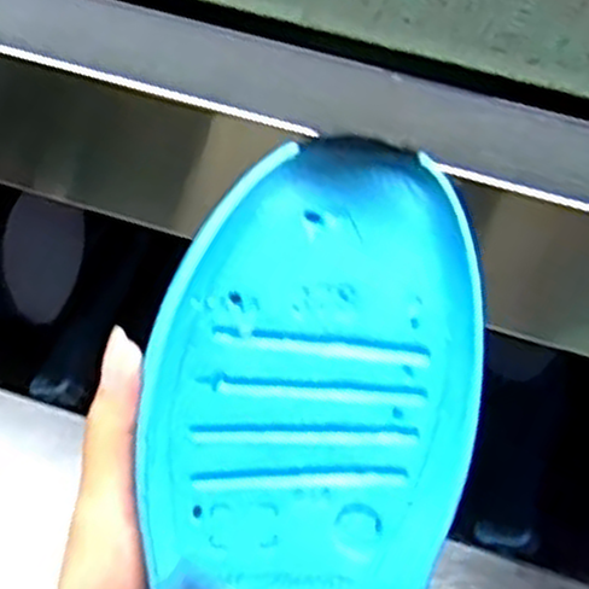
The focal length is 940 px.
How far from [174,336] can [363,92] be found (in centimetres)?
13.7

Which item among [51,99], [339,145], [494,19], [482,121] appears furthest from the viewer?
[51,99]

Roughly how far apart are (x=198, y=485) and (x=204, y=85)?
0.155m

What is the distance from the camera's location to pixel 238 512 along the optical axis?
27.9cm

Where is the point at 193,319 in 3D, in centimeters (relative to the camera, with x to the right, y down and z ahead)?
(-2.9, 0.7, 26.6)

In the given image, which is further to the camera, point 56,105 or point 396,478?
point 56,105

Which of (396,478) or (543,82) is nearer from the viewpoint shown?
(396,478)

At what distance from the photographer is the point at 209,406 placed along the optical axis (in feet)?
0.900

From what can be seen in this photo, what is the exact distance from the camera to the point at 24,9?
367mm

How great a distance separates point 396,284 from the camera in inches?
10.52

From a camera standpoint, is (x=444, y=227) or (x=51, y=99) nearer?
(x=444, y=227)

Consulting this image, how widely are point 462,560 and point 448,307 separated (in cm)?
46.4

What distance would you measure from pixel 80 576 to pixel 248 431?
0.062 m

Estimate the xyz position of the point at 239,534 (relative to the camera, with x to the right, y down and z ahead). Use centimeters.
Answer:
(-1.7, 7.0, 28.0)

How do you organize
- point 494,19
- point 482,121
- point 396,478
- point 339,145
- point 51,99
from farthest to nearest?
point 51,99 > point 494,19 > point 482,121 > point 396,478 > point 339,145

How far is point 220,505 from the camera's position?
27.9cm

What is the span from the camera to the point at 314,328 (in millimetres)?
271

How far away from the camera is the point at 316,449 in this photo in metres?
0.279

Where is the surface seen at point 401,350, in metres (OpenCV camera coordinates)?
(0.030, 0.016, 0.273)

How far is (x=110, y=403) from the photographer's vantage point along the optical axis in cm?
27.5

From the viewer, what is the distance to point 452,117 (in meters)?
0.346

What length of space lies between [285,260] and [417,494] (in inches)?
3.07

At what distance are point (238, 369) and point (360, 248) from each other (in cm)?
5.0
